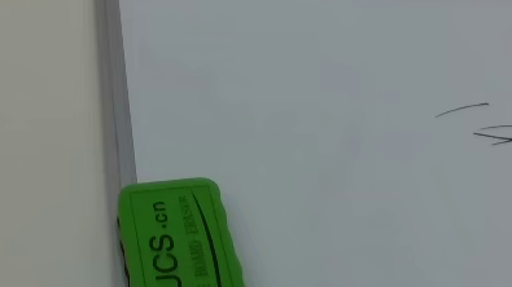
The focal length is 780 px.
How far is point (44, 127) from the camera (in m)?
0.490
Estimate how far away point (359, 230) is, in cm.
44.5
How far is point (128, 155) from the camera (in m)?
0.477
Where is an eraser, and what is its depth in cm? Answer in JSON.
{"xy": [184, 270], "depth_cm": 39.7}
